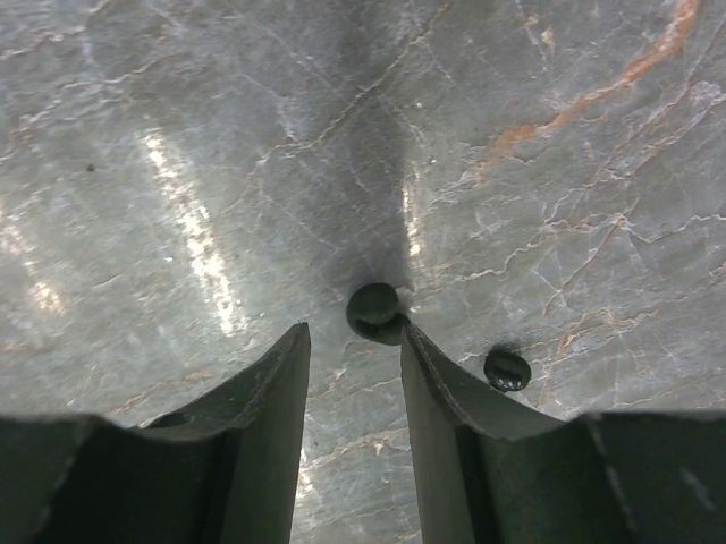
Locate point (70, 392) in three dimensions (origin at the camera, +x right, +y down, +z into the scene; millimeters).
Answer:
(-119, 49, 181)

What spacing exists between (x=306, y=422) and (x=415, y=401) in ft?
0.312

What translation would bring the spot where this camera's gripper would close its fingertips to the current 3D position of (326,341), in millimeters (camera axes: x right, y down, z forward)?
(-12, 7, 29)

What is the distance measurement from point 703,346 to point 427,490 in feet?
0.538

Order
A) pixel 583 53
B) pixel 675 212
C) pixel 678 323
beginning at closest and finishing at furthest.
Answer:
pixel 583 53 → pixel 675 212 → pixel 678 323

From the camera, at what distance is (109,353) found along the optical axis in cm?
17.4

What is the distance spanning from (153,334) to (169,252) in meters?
0.037

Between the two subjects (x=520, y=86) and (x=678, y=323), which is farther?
(x=678, y=323)

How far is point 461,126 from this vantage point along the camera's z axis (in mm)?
146

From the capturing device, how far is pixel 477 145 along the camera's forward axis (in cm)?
14.9

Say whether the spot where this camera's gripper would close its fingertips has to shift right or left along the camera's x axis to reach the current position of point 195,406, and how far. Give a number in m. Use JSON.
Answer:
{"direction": "left", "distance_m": 0.029}

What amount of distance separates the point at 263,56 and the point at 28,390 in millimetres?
162

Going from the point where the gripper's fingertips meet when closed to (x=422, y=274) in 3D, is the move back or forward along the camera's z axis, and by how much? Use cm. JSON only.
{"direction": "forward", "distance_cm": 1.9}

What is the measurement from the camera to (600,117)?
0.484 feet

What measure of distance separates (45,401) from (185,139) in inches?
5.03

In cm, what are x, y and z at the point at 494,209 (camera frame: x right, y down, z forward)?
(4.8, -2.3, 15.9)

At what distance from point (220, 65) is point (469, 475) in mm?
131

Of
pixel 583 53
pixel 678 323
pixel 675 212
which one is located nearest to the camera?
pixel 583 53

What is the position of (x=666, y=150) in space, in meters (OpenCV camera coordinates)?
(0.107, -0.043, 0.154)

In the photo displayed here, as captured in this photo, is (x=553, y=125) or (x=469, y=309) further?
(x=469, y=309)

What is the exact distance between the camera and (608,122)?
14.8 cm

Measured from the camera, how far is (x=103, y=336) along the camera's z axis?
17.1cm

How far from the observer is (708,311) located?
7.21 inches

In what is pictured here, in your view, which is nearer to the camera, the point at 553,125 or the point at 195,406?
the point at 195,406

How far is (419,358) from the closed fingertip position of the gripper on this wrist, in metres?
0.041

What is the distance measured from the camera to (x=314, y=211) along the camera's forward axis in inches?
6.12

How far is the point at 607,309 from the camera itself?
18.0 centimetres
